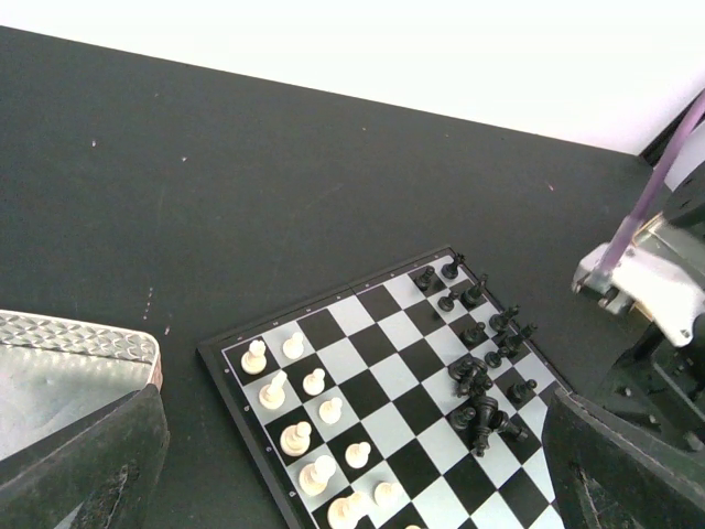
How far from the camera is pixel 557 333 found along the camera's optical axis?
0.462 meters

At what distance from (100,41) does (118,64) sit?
0.068 metres

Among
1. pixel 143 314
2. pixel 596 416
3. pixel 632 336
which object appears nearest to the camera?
pixel 596 416

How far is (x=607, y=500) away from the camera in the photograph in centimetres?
7.3

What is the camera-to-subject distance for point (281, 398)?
1.002 feet

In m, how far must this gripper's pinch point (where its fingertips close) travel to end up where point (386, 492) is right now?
0.225

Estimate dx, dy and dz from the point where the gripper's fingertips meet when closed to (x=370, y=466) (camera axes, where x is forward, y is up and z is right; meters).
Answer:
(0.203, -0.106, 0.011)

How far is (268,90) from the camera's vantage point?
1.915ft

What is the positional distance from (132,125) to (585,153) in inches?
28.54

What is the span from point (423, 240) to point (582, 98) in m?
0.492

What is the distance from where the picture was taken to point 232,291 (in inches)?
14.65

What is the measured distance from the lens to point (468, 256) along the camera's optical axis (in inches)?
19.44

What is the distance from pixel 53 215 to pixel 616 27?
0.786 meters

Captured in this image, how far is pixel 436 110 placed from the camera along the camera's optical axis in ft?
2.367

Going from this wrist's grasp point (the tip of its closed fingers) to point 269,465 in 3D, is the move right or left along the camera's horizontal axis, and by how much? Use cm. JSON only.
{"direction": "left", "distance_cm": 5.6}

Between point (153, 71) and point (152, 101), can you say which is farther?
point (153, 71)

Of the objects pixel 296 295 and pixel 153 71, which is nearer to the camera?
pixel 296 295

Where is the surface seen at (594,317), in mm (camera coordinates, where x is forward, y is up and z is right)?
(495, -58, 278)

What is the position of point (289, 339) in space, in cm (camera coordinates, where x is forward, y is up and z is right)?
(33.3, -5.6, -5.0)

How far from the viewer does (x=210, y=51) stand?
1.917 ft

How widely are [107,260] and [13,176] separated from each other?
125 mm

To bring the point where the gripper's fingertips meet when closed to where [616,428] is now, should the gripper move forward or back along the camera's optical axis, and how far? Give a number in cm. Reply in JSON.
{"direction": "back", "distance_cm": 1.9}

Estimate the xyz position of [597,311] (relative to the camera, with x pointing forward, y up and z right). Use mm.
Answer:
(504, -51, 287)

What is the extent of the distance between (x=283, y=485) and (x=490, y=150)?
567 millimetres

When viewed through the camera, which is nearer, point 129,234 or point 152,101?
point 129,234

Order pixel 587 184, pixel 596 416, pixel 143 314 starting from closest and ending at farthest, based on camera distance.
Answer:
1. pixel 596 416
2. pixel 143 314
3. pixel 587 184

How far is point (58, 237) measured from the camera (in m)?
0.354
